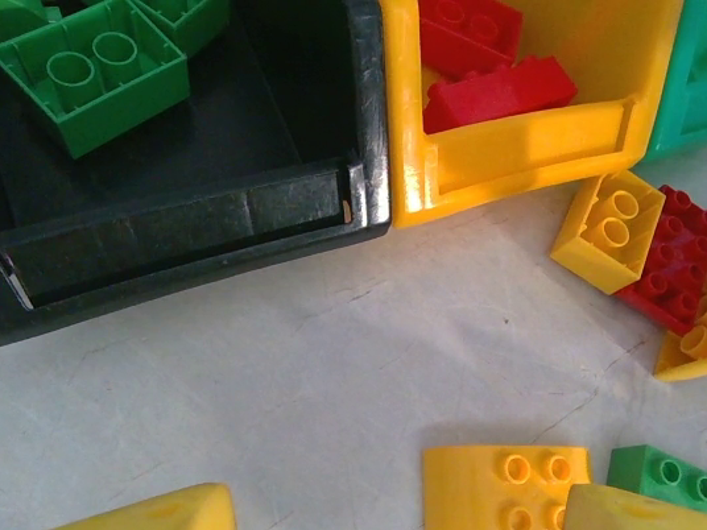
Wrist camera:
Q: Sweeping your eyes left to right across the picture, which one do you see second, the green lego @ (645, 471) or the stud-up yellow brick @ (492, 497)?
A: the green lego
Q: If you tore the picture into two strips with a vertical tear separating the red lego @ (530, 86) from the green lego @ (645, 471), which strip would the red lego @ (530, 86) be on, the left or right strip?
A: left
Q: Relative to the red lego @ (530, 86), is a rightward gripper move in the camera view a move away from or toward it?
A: toward
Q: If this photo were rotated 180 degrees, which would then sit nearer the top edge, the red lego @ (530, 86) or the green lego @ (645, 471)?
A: the green lego
